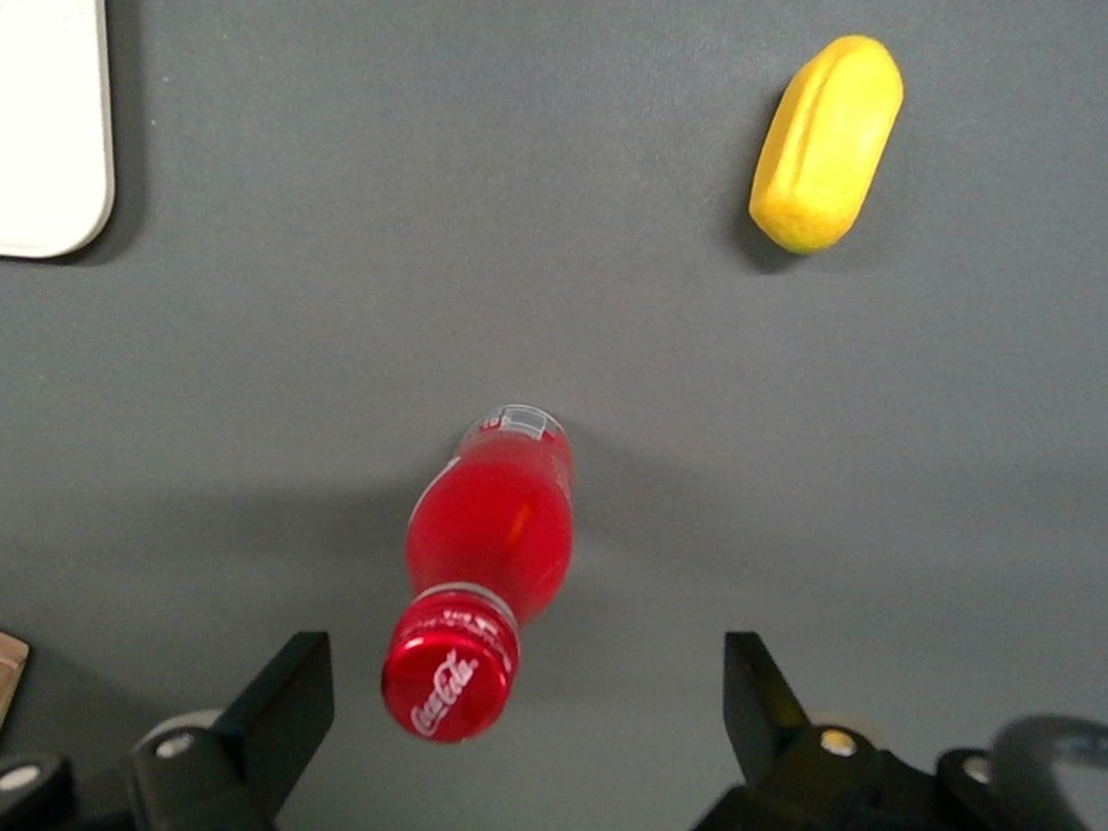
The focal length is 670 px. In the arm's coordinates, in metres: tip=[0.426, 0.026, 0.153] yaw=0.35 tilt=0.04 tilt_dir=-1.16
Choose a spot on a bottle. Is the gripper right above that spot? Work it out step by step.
Bottle: pixel (487, 551)
Where the gripper would land: (520, 645)
Offset right in the picture ≈ -0.009 m
Offset up in the picture ≈ 0.016 m
Picture right, in the arm's axes = (cos(yaw), sin(yaw)) = (cos(0.35), sin(0.35)) = (0.939, 0.343)
Picture up, in the arm's axes = (-sin(yaw), cos(yaw)) = (-0.343, 0.939)
Move = offset right · picture right + offset up · picture up = -0.009 · (0.939, 0.343) + 0.016 · (-0.343, 0.939) = (-0.014, 0.012) m
New position = tip + move = (0.426, 0.026) + (-0.014, 0.012) = (0.412, 0.038) m
Distance to move = √((-0.014)² + 0.012²) = 0.018 m
Lined up (within 0.02 m)? 0.018 < 0.02, so yes
